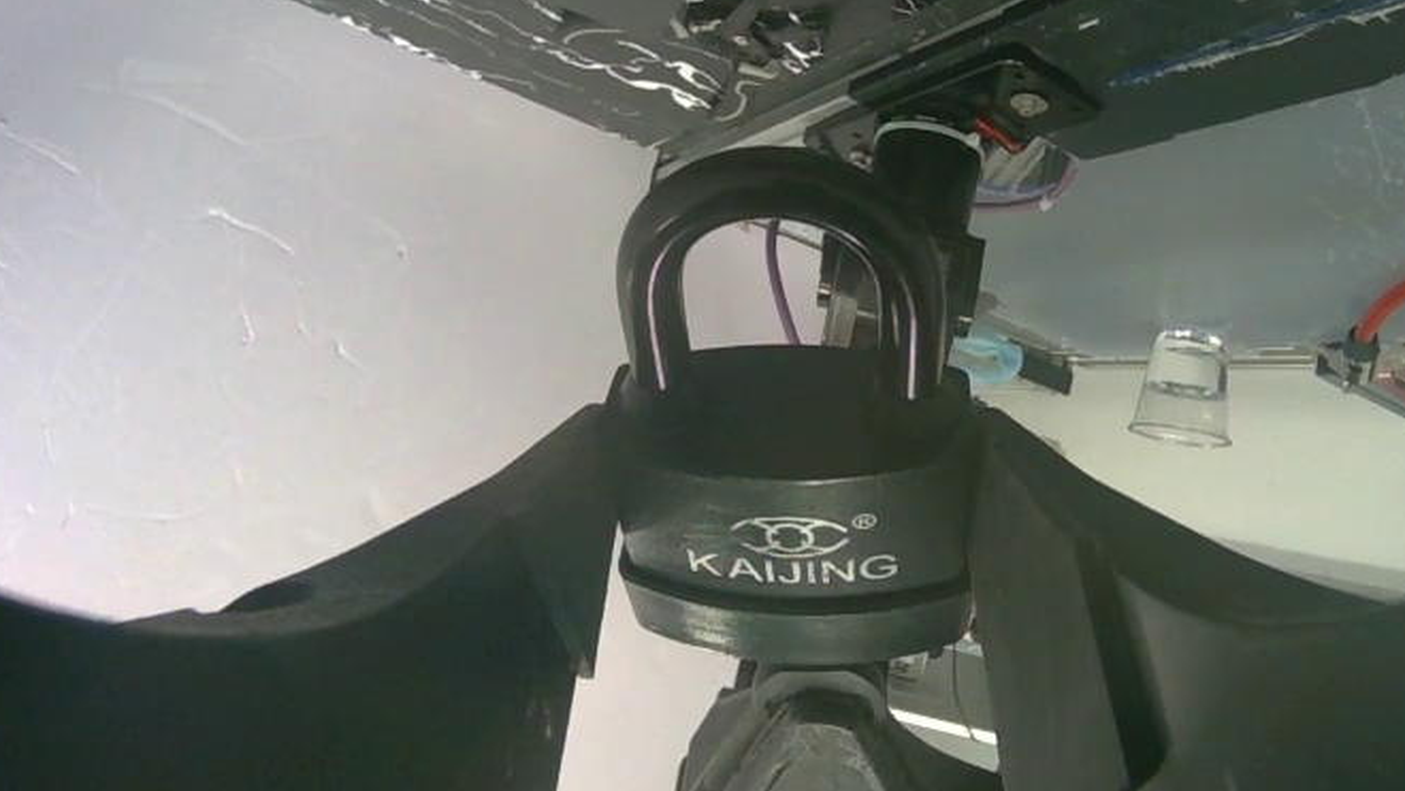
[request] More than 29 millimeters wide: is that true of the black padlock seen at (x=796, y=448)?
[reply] Yes.
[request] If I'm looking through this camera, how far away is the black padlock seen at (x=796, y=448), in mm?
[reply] About 120 millimeters.
